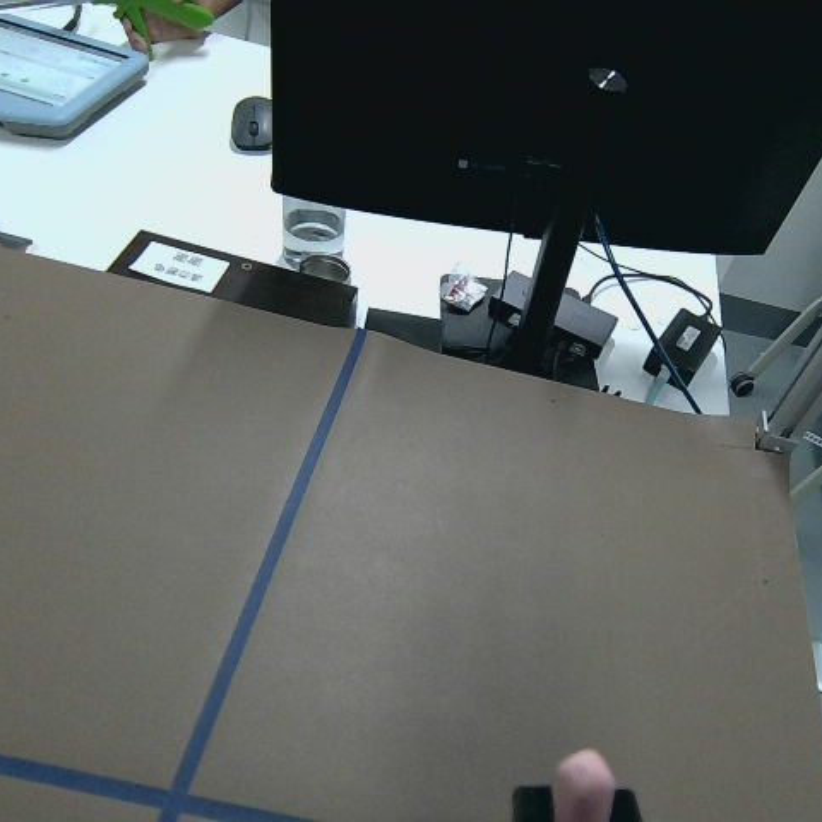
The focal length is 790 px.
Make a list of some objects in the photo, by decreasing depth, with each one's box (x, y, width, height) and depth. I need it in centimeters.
- black computer mouse: [231, 96, 41, 56]; 107.0 cm
- black power adapter: [644, 308, 79, 77]; 90.7 cm
- clear glass cup: [283, 195, 63, 76]; 87.7 cm
- black box: [108, 231, 250, 98]; 78.2 cm

